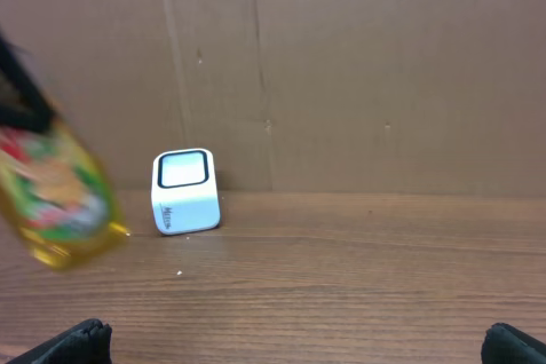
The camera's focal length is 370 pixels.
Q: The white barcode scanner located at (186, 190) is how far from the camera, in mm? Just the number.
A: 513
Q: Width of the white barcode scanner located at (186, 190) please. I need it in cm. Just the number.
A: 8.9
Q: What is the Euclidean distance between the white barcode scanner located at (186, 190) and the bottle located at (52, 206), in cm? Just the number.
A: 29.2
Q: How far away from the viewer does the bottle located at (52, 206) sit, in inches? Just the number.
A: 8.7
